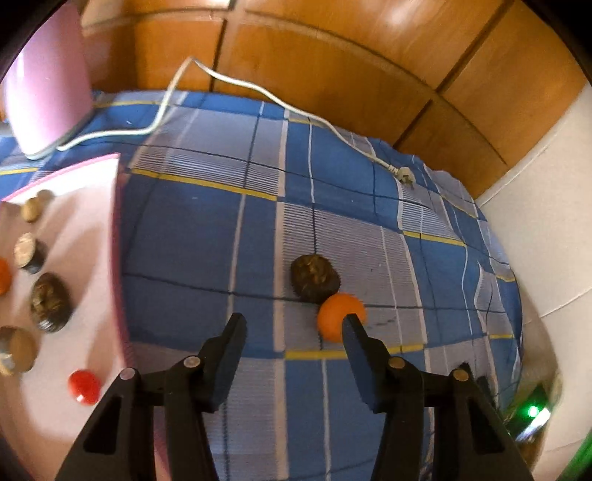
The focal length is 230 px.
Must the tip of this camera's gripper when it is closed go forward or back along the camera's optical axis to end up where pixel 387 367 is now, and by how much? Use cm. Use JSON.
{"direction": "back", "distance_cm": 6.4}

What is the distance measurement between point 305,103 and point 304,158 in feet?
0.508

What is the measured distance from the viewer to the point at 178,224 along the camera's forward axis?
184mm

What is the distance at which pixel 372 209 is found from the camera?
0.940 ft

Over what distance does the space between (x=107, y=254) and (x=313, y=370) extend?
0.180 metres

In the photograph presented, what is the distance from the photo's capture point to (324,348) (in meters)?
0.181

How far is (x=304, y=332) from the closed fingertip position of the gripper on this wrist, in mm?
59

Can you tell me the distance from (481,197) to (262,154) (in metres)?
0.691

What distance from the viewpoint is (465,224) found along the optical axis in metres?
0.394

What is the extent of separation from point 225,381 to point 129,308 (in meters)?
0.124

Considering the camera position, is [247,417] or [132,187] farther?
[132,187]

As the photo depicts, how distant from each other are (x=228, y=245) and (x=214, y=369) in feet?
0.465

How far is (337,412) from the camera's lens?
0.155m

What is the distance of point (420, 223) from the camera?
29.5 cm

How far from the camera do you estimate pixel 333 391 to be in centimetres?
16.4

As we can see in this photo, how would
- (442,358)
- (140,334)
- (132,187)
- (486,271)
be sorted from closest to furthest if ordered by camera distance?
(140,334)
(132,187)
(442,358)
(486,271)

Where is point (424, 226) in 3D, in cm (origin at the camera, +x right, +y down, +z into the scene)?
(19.4, -4.6, 29.5)

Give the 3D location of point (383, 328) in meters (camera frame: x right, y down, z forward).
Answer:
(0.090, 0.072, 0.210)

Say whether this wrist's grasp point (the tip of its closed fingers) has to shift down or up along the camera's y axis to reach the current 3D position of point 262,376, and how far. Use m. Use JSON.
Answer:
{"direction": "down", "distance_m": 0.054}

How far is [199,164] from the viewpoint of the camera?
22.1 cm

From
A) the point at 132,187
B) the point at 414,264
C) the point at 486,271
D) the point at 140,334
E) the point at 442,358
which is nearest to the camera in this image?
the point at 140,334

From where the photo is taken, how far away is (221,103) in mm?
281

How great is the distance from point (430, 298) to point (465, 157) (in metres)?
0.425

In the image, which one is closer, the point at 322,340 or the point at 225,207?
the point at 322,340

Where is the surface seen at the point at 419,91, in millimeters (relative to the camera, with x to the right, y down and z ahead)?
(234, -312, 292)

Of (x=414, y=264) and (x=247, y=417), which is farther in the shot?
(x=414, y=264)

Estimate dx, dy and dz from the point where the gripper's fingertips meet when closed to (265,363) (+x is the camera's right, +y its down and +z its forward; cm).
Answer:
(-2.1, 4.6, 2.8)
